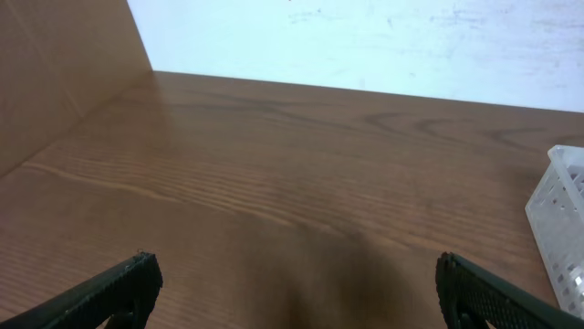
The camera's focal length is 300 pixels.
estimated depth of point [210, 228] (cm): 36.4
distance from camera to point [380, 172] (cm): 42.6
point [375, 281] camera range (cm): 30.7
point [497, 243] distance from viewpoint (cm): 33.4
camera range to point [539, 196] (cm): 33.7
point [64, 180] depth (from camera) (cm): 43.7
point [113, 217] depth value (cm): 38.1
